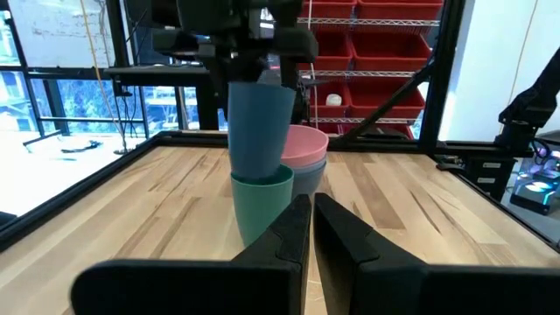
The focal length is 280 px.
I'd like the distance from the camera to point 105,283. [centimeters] Roughly 3.4 cm from the viewpoint.
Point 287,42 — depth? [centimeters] 28.3 cm.
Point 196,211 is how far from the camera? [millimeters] Close to 455 mm.
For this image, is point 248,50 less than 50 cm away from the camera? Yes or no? Yes.
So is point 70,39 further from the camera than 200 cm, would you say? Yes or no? Yes.
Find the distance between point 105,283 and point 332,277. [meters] Looks like 0.059 m.
